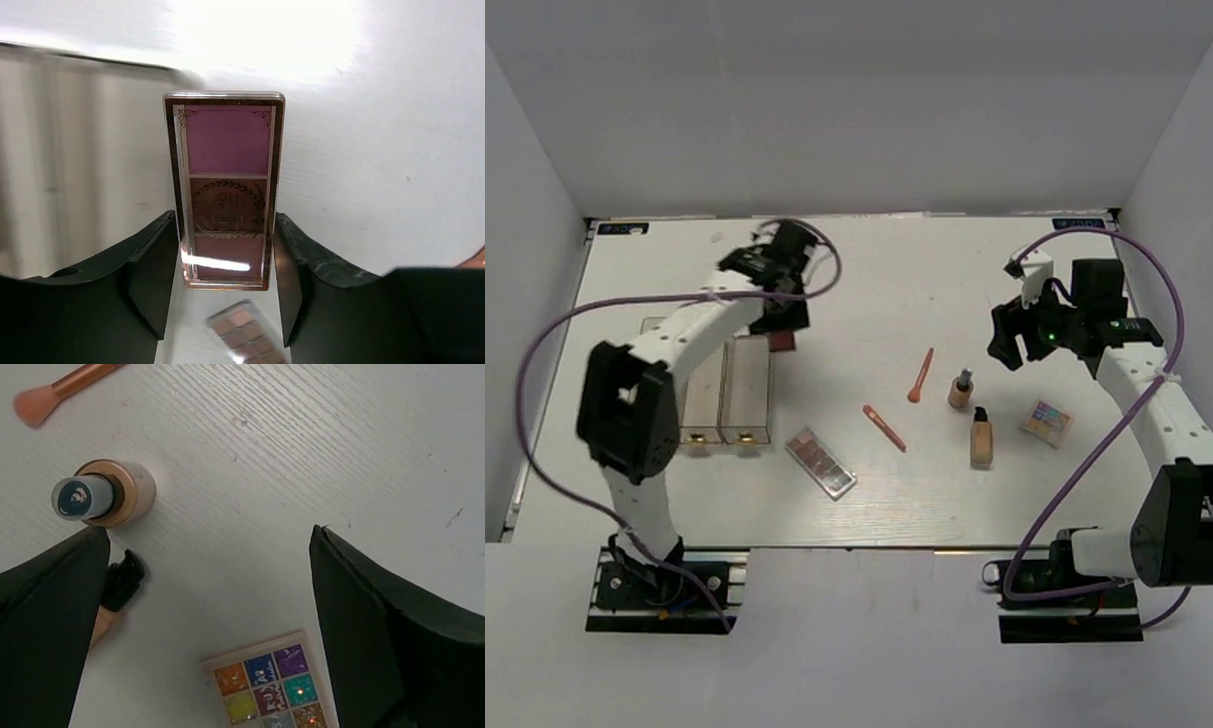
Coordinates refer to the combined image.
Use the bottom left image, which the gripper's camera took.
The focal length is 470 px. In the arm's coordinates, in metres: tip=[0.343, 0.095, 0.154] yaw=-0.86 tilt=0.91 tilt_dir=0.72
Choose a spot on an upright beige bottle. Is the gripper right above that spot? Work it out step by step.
Upright beige bottle: pixel (103, 493)
Going straight down, the gripper lands at: (222, 517)
Error right in the picture ≈ -0.051 m
Error up in the picture ≈ 0.014 m
Picture right, in the arm's axes = (cos(yaw), sin(yaw)) = (cos(-0.86), sin(-0.86)) = (0.652, -0.758)
Picture up, in the arm's axes = (-sin(yaw), cos(yaw)) = (0.758, 0.652)
Move = error right * picture right + error up * picture up = -0.051 * (0.652, -0.758) + 0.014 * (0.758, 0.652) = (-0.023, 0.048) m
Target = tip + move = (0.343, 0.095) + (-0.023, 0.048) = (0.320, 0.143) m
Length of the move = sqrt((-0.023)^2 + 0.048^2) = 0.053 m
Lined up (within 0.02 m)? 0.053 >= 0.02, so no
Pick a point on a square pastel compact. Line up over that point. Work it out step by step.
Square pastel compact: pixel (269, 695)
Going straight down, the gripper lands at: (222, 517)
Error right in the picture ≈ 0.030 m
Error up in the picture ≈ -0.110 m
Picture right, in the arm's axes = (cos(yaw), sin(yaw)) = (cos(-0.86), sin(-0.86)) = (0.652, -0.758)
Picture up, in the arm's axes = (-sin(yaw), cos(yaw)) = (0.758, 0.652)
Move = error right * picture right + error up * picture up = 0.030 * (0.652, -0.758) + (-0.110) * (0.758, 0.652) = (-0.064, -0.094) m
Target = tip + move = (0.343, 0.095) + (-0.064, -0.094) = (0.279, 0.001) m
Length of the move = sqrt((-0.064)^2 + (-0.094)^2) = 0.114 m
Lined up before moving (within 0.02 m)? 0.114 >= 0.02, so no
